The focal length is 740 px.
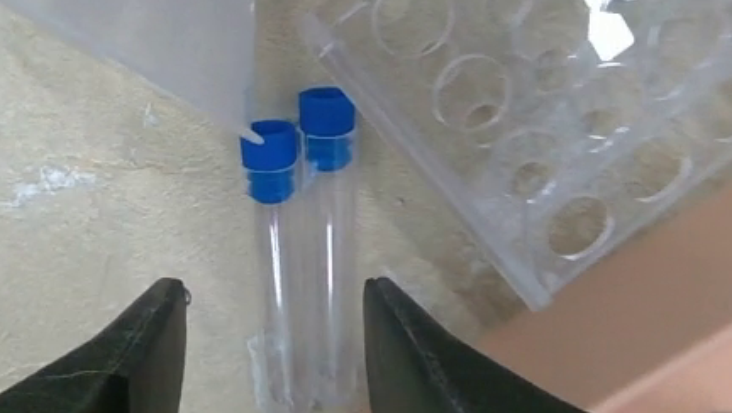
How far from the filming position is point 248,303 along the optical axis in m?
0.189

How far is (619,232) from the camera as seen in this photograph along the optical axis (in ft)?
0.654

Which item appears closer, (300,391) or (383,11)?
(383,11)

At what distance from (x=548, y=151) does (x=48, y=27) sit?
12.1cm

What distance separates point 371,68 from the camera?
0.171m

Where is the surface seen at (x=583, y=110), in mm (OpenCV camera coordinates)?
(52, -23, 184)

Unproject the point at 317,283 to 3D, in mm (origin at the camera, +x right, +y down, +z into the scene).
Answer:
(-13, 20, 190)

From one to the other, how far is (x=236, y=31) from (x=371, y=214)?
0.056 metres

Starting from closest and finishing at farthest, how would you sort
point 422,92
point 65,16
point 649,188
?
point 65,16 → point 422,92 → point 649,188

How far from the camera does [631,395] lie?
166mm

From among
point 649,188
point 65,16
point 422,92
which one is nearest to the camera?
point 65,16

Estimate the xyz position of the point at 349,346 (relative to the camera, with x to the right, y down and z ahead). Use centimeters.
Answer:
(-0.5, 3.8, 20.0)

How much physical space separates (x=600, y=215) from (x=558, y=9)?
0.055 meters

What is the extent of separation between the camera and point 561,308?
7.76 inches

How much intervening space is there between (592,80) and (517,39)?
22 millimetres

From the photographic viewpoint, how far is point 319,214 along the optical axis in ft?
0.600

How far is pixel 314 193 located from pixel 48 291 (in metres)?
0.072

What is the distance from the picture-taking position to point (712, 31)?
182mm

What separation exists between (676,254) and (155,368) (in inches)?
5.44

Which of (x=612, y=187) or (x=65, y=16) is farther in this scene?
(x=612, y=187)

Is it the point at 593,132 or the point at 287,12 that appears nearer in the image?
the point at 287,12

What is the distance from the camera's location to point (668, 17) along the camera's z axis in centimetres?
17.9

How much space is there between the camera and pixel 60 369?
0.303 ft
